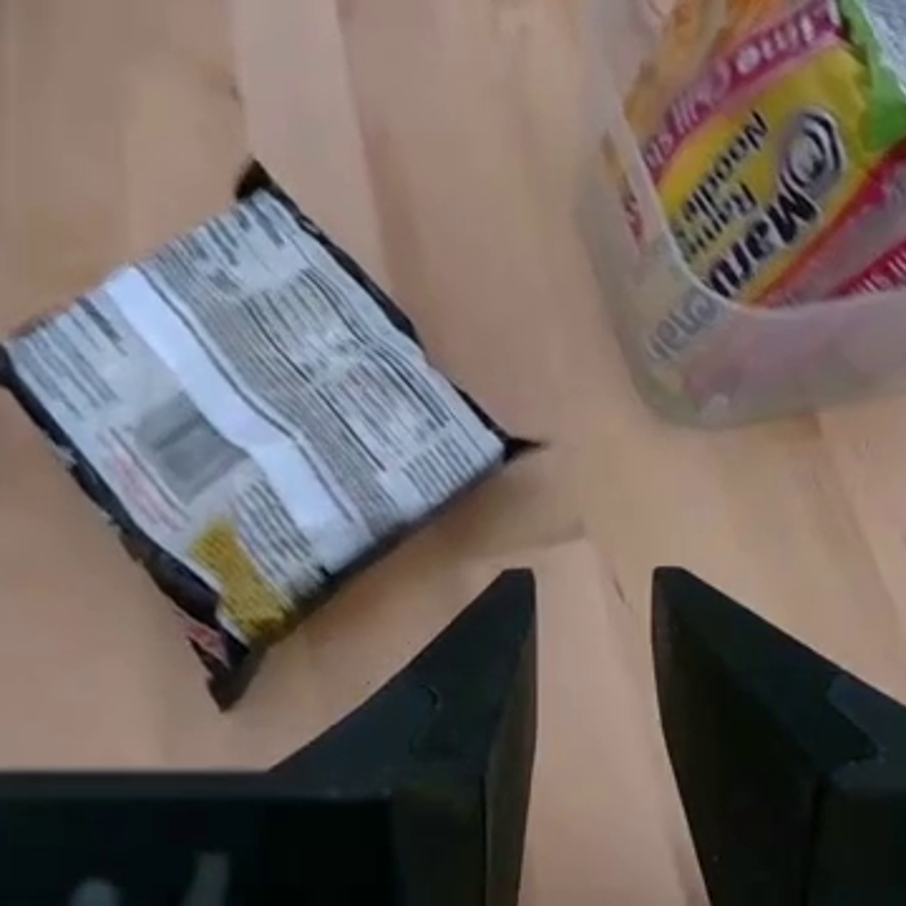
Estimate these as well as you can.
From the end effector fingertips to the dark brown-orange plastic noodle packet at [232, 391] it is 0.162 m.
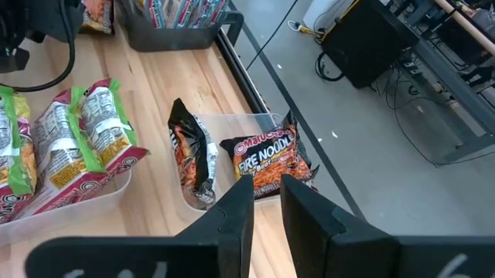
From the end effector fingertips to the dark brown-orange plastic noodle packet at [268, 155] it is 0.270 m.
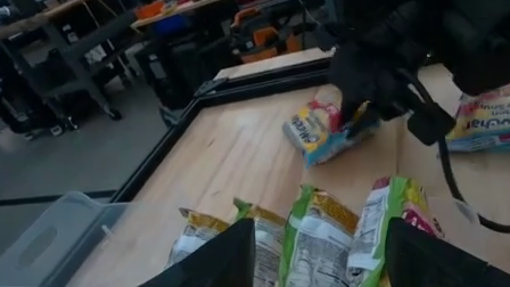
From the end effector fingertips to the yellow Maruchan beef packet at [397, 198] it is 0.121 m.
